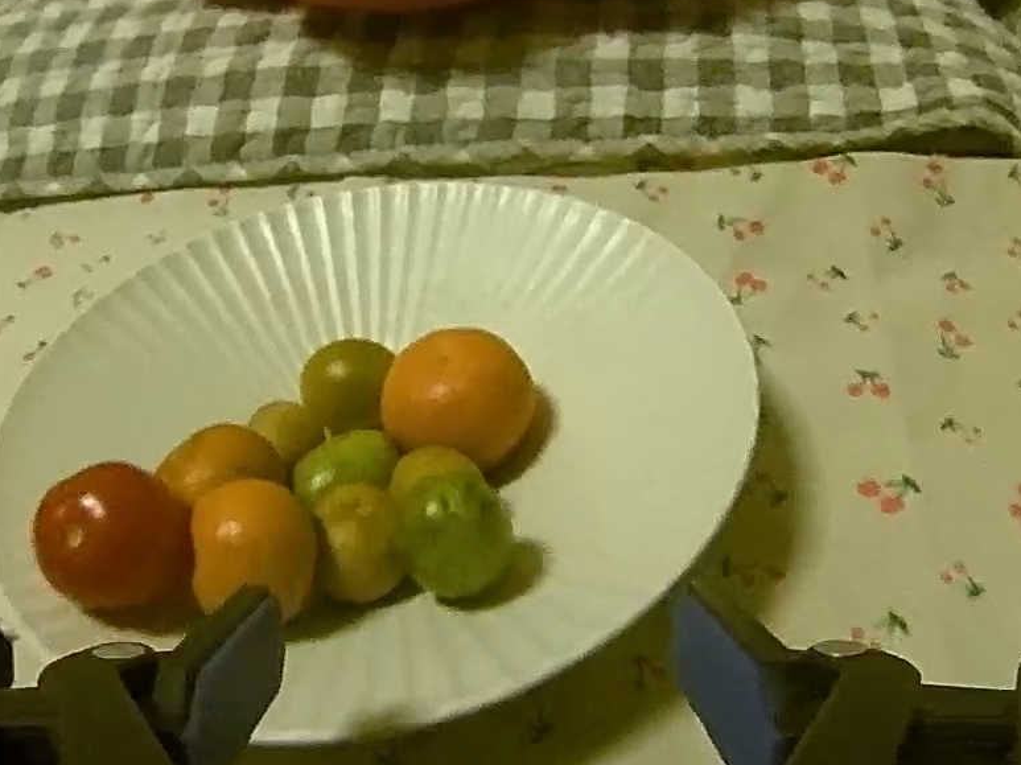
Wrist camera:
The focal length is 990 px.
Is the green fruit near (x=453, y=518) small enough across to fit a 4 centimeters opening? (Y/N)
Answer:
Y
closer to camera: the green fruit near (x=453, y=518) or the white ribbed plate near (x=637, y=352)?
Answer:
the green fruit
